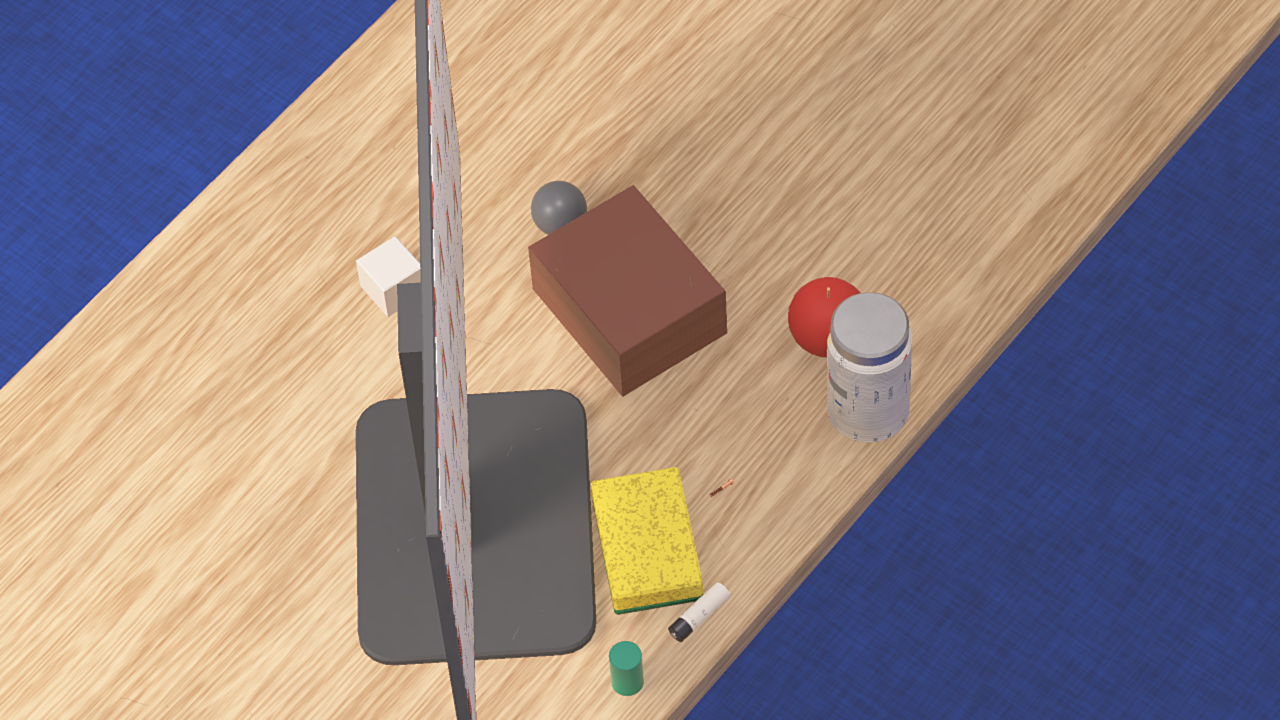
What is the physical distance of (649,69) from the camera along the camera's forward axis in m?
3.04

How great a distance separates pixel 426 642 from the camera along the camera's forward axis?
2.76 metres

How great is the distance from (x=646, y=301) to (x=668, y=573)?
0.21 meters

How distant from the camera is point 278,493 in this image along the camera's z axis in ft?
9.32

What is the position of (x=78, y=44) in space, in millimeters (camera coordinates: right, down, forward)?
(-571, -321, 3959)

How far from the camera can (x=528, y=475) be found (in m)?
2.83

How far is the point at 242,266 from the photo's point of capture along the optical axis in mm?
2951

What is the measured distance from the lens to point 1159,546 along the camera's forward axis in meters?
3.59

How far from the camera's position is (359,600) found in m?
2.78

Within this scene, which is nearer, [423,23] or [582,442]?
[423,23]

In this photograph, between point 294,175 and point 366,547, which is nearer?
point 366,547

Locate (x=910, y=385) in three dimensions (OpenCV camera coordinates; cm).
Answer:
(19.6, 1.9, 282.2)

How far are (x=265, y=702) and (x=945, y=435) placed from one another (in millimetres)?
1086

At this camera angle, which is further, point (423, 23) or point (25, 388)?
point (25, 388)

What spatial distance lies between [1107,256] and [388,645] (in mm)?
1231

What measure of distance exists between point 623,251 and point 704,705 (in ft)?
2.50

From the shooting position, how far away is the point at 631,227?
288.6 centimetres
